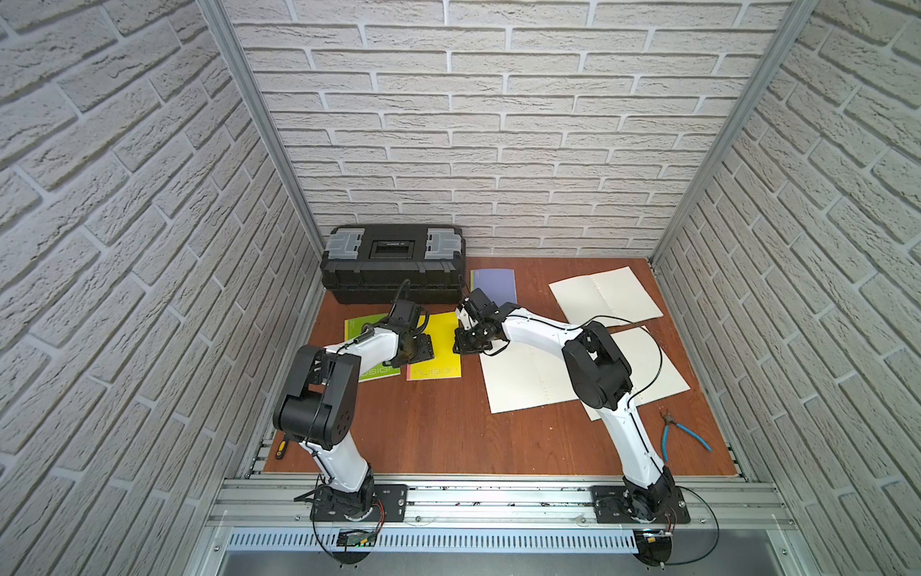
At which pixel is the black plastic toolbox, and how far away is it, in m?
(366, 263), 0.971 m
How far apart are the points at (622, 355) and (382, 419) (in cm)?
59.8
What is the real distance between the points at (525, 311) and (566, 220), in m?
0.54
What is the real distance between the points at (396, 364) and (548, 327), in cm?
41.8
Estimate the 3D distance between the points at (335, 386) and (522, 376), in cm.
57.9
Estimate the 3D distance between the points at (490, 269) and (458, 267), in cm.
23.7
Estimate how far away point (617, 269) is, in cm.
120.0
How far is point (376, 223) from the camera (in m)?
1.15
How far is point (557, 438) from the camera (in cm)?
85.2
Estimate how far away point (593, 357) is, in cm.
62.9
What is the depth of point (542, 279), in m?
1.18
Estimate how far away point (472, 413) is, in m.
0.89
